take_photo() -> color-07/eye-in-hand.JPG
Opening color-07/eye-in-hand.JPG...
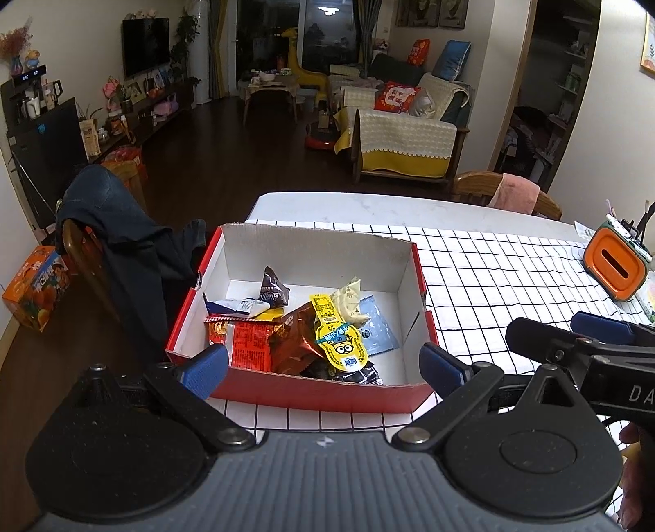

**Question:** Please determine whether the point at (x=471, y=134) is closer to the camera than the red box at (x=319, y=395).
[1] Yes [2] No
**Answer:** 2

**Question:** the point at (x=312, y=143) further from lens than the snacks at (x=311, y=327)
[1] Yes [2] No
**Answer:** 1

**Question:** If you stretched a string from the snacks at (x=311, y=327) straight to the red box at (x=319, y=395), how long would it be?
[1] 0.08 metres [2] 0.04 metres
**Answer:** 1

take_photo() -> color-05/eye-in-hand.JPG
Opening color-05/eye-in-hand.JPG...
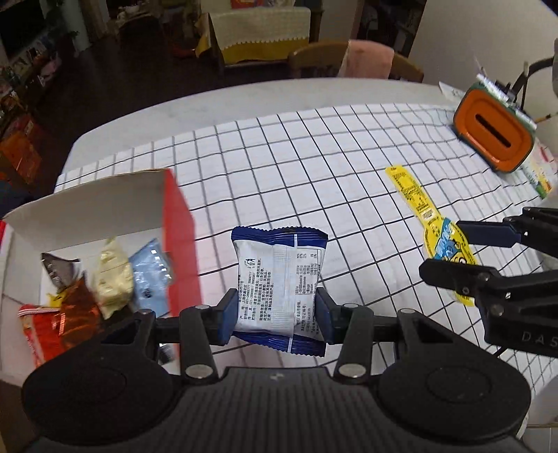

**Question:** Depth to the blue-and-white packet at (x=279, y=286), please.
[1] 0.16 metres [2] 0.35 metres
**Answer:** 1

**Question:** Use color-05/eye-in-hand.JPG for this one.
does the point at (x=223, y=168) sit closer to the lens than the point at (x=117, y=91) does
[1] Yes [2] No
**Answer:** 1

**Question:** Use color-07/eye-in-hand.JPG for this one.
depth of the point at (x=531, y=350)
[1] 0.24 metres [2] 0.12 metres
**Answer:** 2

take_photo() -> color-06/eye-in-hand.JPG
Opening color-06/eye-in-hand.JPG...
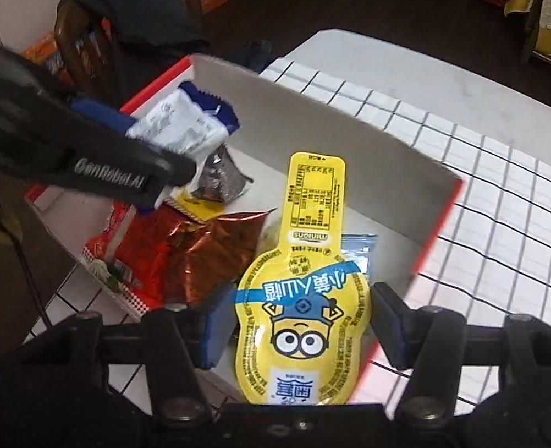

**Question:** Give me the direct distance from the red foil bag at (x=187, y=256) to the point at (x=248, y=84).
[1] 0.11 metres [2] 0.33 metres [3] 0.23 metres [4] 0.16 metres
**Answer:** 4

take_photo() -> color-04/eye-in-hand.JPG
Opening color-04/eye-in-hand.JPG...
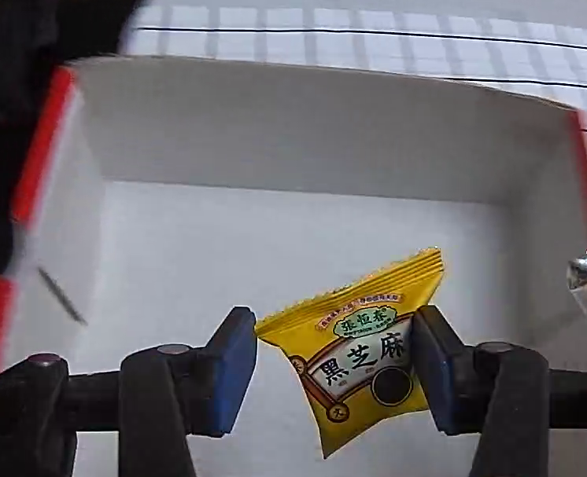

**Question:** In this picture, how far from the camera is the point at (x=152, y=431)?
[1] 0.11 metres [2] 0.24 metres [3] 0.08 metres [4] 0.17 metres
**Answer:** 3

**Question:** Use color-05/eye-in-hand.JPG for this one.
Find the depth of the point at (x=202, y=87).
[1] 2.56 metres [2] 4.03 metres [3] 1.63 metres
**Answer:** 3

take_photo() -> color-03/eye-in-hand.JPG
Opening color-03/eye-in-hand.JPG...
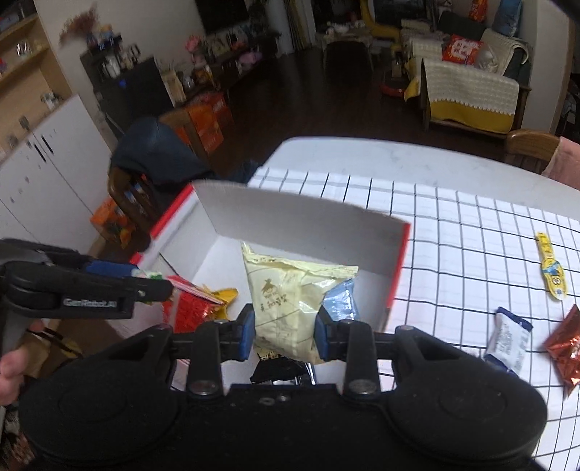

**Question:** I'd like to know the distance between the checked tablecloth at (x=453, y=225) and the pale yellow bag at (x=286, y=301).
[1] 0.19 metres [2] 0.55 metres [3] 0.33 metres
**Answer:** 3

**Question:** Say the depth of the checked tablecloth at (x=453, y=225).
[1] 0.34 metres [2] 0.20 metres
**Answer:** 1

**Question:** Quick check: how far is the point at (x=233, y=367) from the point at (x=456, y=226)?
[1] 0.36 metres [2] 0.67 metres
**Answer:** 1

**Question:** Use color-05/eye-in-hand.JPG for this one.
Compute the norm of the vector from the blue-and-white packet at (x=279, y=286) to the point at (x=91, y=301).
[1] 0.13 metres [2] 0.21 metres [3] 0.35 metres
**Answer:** 2

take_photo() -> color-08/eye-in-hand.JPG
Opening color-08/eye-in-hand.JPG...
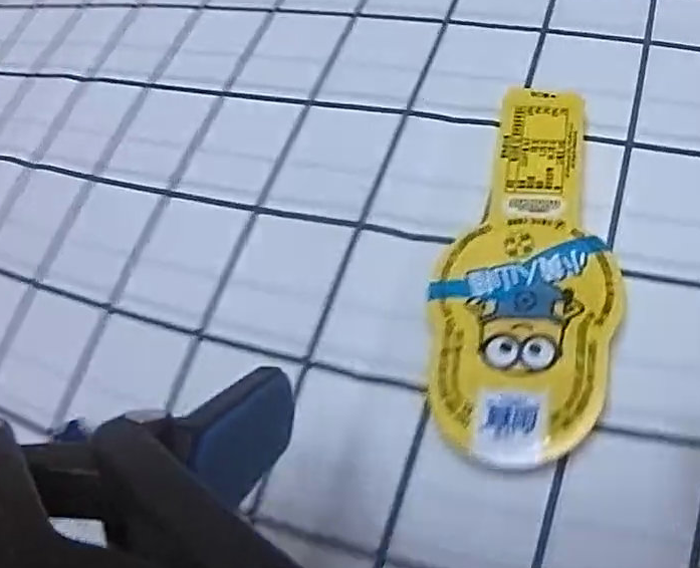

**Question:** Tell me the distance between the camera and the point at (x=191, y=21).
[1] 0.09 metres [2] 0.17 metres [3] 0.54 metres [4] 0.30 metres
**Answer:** 4

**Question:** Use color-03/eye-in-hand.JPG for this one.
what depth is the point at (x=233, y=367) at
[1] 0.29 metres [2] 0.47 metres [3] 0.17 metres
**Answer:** 1

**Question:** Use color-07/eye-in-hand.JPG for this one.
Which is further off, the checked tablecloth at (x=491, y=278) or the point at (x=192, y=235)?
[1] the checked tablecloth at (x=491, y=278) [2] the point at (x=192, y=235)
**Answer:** 2

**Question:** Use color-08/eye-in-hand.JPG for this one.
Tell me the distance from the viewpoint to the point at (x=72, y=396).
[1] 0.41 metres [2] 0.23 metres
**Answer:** 2

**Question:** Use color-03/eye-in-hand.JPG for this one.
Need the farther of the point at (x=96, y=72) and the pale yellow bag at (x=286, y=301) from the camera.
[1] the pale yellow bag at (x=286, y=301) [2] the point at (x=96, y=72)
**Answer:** 2

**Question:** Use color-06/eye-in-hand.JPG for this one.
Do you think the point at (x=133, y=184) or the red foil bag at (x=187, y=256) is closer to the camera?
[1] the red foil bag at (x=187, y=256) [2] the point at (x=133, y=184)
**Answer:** 2

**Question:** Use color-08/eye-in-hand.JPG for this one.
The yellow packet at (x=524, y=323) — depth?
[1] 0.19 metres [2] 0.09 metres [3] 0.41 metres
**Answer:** 1

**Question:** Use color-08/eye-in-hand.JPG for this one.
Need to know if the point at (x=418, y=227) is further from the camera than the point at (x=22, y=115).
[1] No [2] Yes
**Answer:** 1

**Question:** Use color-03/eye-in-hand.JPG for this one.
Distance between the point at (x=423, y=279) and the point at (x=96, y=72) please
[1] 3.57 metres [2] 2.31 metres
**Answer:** 2

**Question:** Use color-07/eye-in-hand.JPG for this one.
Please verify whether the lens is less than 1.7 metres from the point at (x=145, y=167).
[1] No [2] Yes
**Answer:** 1

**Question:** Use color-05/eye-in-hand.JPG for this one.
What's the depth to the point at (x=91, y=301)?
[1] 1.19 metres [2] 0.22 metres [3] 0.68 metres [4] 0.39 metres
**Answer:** 2

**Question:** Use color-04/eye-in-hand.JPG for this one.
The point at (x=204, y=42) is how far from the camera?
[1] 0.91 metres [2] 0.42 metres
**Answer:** 2

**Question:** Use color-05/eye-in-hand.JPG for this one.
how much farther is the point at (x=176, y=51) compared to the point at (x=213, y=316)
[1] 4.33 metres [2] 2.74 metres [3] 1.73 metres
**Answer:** 3

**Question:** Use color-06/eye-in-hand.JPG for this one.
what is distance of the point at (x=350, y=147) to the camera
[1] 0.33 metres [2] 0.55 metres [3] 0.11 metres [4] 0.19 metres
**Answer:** 1

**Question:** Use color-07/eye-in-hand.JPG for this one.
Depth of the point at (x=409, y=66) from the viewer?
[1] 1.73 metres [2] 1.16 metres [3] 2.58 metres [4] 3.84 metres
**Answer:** 3

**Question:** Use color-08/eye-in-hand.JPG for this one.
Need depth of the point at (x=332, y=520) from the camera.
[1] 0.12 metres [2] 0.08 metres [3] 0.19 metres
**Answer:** 3

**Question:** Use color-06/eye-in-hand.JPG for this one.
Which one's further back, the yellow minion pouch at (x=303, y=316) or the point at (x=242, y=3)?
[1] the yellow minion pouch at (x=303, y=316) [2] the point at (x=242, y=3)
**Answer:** 2

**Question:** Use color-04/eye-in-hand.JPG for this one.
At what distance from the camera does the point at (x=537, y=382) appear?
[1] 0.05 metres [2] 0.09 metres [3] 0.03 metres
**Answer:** 2

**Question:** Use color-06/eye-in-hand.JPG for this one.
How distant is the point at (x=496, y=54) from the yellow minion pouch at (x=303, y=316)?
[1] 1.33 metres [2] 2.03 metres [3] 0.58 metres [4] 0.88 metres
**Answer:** 2

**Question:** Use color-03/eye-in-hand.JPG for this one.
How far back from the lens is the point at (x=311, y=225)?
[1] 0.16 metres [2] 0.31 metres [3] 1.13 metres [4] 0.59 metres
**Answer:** 2

